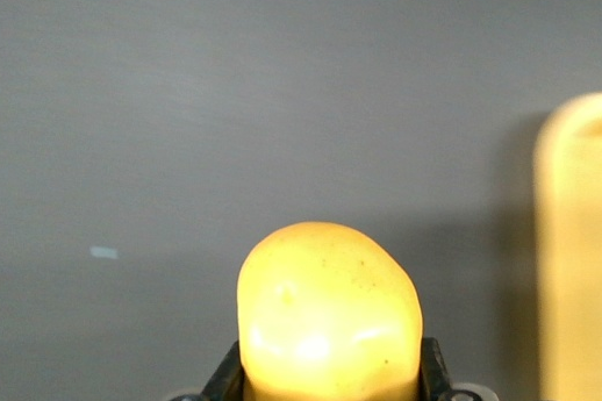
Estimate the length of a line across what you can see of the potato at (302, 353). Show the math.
True size: about 5.4 cm
Endpoints: (239, 353), (420, 353)
Size in the image = 420 - 239 = 181 px
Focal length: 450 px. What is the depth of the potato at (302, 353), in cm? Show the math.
Depth = focal length * true size / size in the image = 450 * 5.4 / 181 = 13.4 cm
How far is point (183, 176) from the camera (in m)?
0.277
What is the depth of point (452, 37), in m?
0.276
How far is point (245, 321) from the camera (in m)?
0.133
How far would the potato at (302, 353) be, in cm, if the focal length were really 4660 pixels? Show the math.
Depth = focal length * true size / size in the image = 4660 * 5.4 / 181 = 139.0 cm
